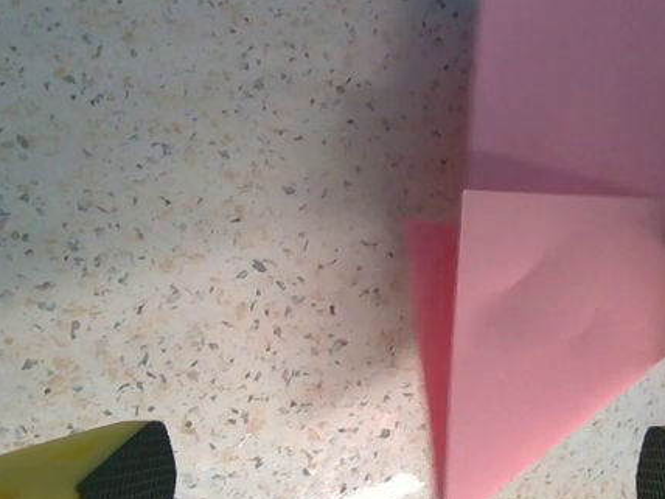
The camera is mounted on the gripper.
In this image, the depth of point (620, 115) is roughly 6.1 in.
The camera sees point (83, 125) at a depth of 6.9 in.
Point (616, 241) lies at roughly 6.0 in from the camera.
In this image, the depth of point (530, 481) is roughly 9.5 in.
